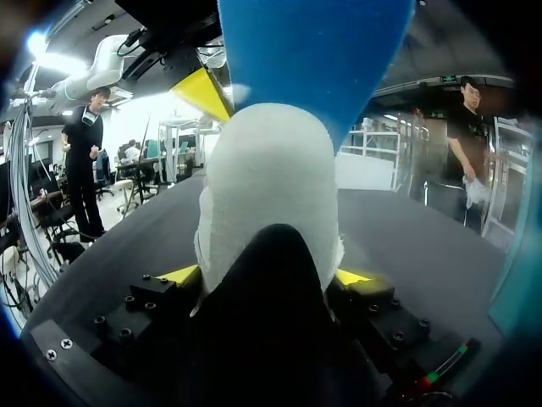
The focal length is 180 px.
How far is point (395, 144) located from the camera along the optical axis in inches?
105.15

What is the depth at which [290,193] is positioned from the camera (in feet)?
0.230

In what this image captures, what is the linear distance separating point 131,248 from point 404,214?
1.501 feet

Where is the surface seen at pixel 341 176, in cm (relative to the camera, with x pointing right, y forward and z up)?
(21.0, 45.4, 7.9)

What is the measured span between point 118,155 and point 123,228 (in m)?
4.617

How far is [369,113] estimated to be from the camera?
3.917 metres

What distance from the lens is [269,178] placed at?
0.069 meters

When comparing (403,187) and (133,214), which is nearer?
(133,214)

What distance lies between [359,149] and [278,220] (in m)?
4.755

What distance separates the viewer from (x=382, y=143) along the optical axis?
3179mm

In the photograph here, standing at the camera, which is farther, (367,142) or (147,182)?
(367,142)

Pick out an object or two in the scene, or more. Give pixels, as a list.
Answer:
- blue insole (312,60)

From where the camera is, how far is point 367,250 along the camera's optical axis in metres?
0.174

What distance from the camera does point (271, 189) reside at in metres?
0.070

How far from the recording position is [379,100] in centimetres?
348.9

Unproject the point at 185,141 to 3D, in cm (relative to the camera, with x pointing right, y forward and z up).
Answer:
(-176.4, 349.1, 142.2)

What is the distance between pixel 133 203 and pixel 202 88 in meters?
3.158

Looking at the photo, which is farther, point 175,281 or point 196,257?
point 196,257
